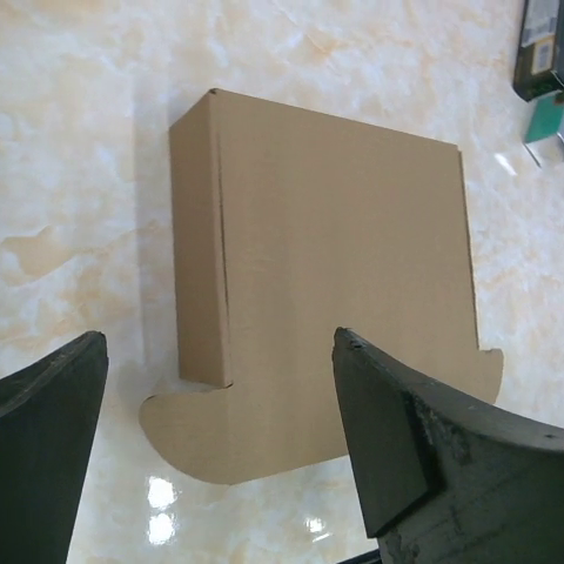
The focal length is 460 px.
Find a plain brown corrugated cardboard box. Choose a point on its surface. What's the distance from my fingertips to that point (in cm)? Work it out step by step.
Where the fingertips would meet: pixel (218, 342), depth ≈ 14.9 cm
Plain brown corrugated cardboard box: pixel (317, 222), depth ≈ 31.2 cm
Ahead = object depth − fingertip depth = 31.2 − 14.9 = 16.3 cm
Right of the fingertips ≈ 6.9 cm
Down from the fingertips ≈ -6.0 cm
Straight-line distance = √(ahead² + right² + down²) = √(16.3² + 6.9² + (-6.0)²) = 18.7 cm
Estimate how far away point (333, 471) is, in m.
0.38
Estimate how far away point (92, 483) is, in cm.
28.5
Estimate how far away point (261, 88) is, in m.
0.38
